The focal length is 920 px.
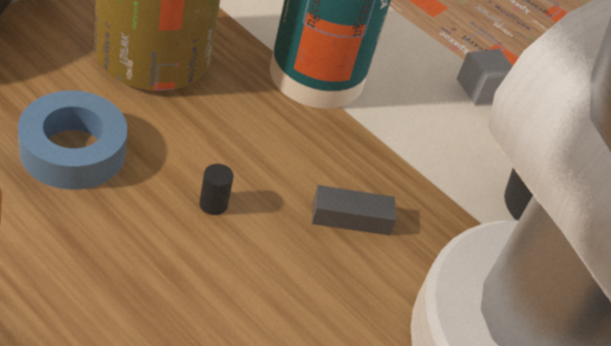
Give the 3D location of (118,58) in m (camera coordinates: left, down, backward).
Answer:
(0.109, -0.067, -0.542)

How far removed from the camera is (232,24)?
619 mm

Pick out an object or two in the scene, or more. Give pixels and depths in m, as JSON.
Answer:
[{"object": "cap", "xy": [216, 188], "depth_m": 0.490}, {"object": "cube", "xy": [483, 75], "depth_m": 0.596}, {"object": "block", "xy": [353, 210], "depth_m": 0.509}]

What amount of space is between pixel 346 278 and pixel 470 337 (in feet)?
0.27

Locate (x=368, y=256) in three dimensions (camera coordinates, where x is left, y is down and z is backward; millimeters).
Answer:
(-35, 46, -508)

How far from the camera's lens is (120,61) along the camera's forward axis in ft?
1.78

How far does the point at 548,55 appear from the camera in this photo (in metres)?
0.36

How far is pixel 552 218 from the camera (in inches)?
15.14

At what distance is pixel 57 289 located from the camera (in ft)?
1.50

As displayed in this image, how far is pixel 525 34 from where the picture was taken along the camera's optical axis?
211.7 centimetres

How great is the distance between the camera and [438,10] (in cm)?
211.5

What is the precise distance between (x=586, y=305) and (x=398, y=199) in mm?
170

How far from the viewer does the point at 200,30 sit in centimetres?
53.5
